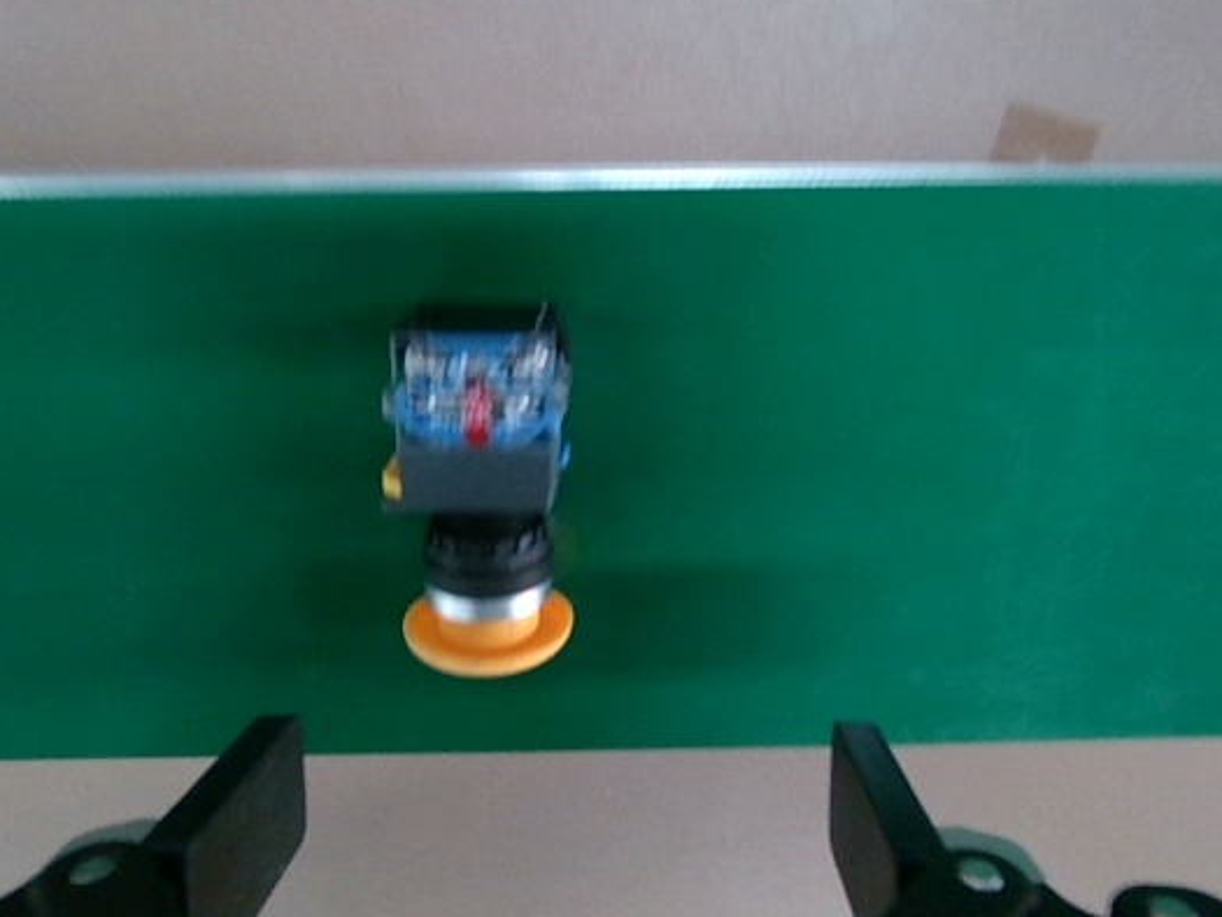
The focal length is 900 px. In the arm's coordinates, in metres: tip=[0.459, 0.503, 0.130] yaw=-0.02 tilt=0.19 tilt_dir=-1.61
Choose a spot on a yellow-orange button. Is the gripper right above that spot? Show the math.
Yellow-orange button: at (480, 485)
Where the gripper would land: (588, 586)
Offset right in the image ≈ -0.019 m
Offset up in the image ≈ 0.040 m
Image right, in the arm's axes = (cos(yaw), sin(yaw)) = (cos(-0.02), sin(-0.02)) = (1.000, -0.020)
Image up, in the arm's axes = (-sin(yaw), cos(yaw)) = (0.020, 1.000)
Move = offset right × image right + offset up × image up = -0.019 × (1.000, -0.020) + 0.040 × (0.020, 1.000) = (-0.018, 0.040) m
Goal = tip + move = (0.459, 0.503) + (-0.018, 0.040) = (0.441, 0.543) m
Distance to move = √((-0.018)² + 0.040²) = 0.044 m
Lined up (within 0.02 m)? 0.044 ≥ 0.02, so no
